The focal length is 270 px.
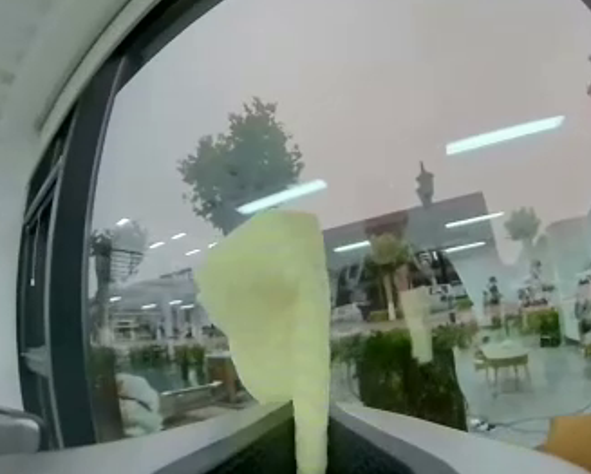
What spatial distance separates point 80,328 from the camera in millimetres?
803

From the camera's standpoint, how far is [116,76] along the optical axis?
1.137 m

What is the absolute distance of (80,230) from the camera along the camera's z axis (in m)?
0.899

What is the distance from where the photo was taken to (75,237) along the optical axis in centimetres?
87.4

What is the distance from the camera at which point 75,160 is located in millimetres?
925

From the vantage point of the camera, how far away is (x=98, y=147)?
102.5 centimetres

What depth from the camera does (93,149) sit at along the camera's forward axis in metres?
1.001

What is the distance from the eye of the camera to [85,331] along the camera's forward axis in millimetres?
815
